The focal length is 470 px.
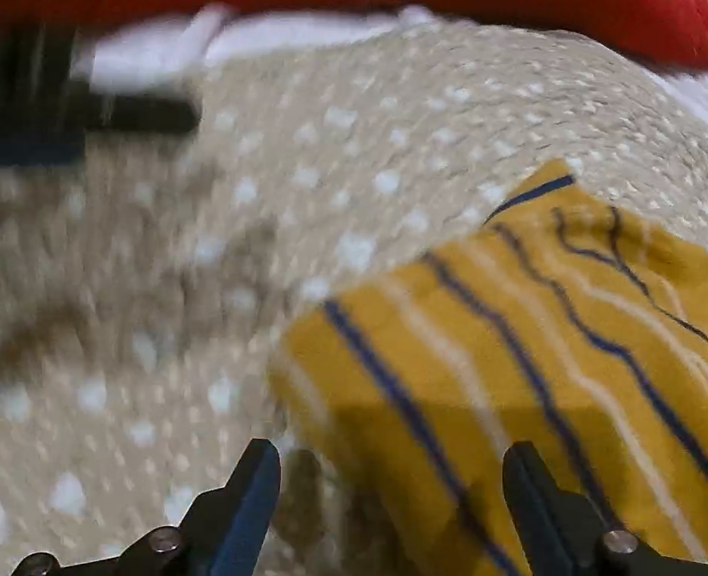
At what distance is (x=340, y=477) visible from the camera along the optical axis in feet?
0.49

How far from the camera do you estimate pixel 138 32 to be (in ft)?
1.03

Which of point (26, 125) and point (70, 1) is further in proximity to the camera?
point (70, 1)

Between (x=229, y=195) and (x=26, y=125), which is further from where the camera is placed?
(x=229, y=195)

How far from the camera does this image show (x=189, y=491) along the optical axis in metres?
0.14

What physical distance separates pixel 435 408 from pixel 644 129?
0.40 meters

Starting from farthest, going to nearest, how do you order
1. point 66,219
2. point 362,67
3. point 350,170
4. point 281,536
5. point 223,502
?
point 362,67
point 350,170
point 66,219
point 281,536
point 223,502

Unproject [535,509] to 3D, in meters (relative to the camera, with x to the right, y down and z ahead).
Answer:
(0.037, 0.045, 0.083)

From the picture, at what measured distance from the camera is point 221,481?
5.78 inches

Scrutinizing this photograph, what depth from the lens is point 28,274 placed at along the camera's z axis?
0.597 feet

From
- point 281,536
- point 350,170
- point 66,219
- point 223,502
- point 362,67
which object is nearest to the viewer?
point 223,502

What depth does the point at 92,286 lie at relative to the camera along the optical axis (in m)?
0.19

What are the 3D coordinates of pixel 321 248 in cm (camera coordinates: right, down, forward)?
(-1.5, -1.9, 21.9)

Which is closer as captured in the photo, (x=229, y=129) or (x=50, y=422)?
(x=50, y=422)

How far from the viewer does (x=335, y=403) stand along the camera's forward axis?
0.14 meters

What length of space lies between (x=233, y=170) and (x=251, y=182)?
0.048ft

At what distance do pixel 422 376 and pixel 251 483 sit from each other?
0.210 feet

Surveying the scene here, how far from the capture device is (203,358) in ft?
0.58

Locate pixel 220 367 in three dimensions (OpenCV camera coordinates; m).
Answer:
(-0.052, 0.030, 0.175)

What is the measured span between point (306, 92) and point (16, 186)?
19.5 centimetres

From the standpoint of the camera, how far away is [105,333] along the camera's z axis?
17.4cm

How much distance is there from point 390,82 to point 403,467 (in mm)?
277

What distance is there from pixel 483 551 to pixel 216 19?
1.335 ft
